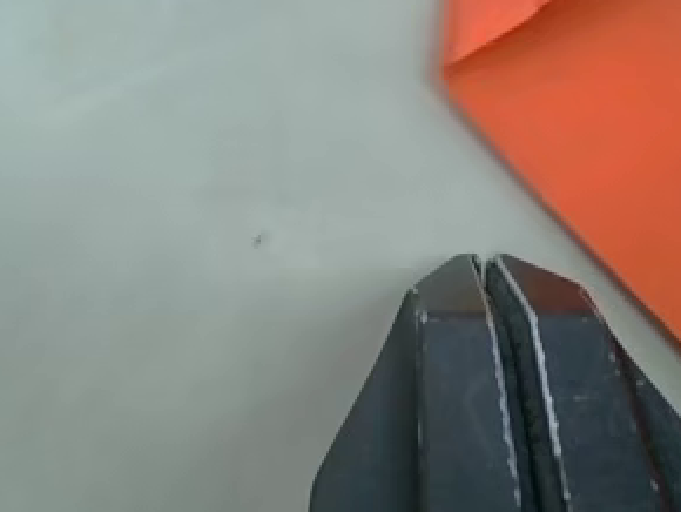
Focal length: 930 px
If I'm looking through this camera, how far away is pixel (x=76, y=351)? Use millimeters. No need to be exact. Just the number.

99

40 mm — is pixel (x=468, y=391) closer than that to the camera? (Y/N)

N.

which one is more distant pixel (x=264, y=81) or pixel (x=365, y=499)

pixel (x=264, y=81)

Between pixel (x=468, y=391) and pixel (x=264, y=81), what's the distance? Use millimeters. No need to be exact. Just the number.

62

